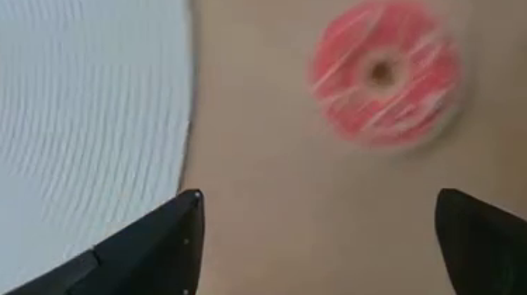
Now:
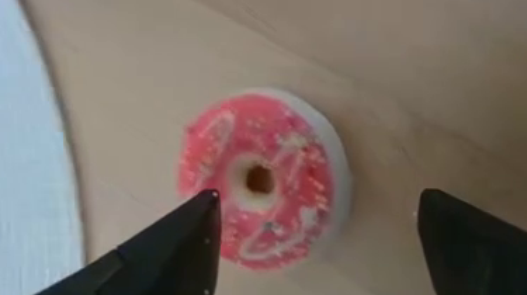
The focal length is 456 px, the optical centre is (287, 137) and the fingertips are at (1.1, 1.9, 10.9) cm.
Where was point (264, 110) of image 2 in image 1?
[408, 11]
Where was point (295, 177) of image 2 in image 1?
[427, 67]
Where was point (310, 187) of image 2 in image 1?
[438, 77]
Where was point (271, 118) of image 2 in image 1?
[413, 18]
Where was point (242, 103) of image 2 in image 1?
[388, 3]
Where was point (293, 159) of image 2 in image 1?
[428, 52]
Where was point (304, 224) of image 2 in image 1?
[427, 108]
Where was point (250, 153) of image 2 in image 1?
[388, 46]
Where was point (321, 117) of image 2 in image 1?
[456, 24]
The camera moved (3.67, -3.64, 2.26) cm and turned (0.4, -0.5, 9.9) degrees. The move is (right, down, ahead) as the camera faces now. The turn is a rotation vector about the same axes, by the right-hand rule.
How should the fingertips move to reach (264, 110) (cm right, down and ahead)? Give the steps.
Match in image 1: (408, 11)
Lens distortion: small
Without the rotation = (408, 11) rotated by (-0.4, 0.5, -9.9) degrees = (389, -5)
Shift in x = 389 - 264 = 125 px
Pixels from centre = 389 - 287 = 102 px
Depth = (focal length * move right - pixels from centre * move ahead) / shift = (456 * 3.67 - 102 * 2.26) / 125 = (1673.52 - 230.52) / 125 = 1443 / 125 = 11.5 cm
Right of the camera = (x - centre x) * depth / focal length = (264 - 287) * 11.5 / 456 = -0.6 cm
Down from the camera = (y - centre y) * depth / focal length = (110 - 137) * 11.5 / 456 = -0.7 cm
Offset = (right, down, depth) - fingertips = (-0.6, -0.7, 11.5) - (1.1, 1.9, 10.9) = (-1.7, -2.6, 0.6) cm
Between the fingers? no
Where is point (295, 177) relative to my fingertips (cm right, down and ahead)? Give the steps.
Match in image 1: (427, 67)
Lens distortion: small
Without the rotation = (427, 67) rotated by (-0.4, 0.5, -9.9) degrees = (417, 47)
Shift in y = 47 - 177 = -130 px
Pixels from centre = 47 - 137 = -90 px
Depth = (focal length * move down - pixels from centre * move ahead) / shift = (456 * (-3.64) - (-90) * 2.26) / (-130) = (-1659.84 - (-203.4)) / (-130) = -1456.44 / (-130) = 11.2 cm
Right of the camera = (x - centre x) * depth / focal length = (295 - 287) * 11.2 / 456 = 0.2 cm
Down from the camera = (y - centre y) * depth / focal length = (177 - 137) * 11.2 / 456 = 1.0 cm
Offset = (right, down, depth) - fingertips = (0.2, 1.0, 11.2) - (1.1, 1.9, 10.9) = (-0.9, -0.9, 0.3) cm
Between the fingers? maybe
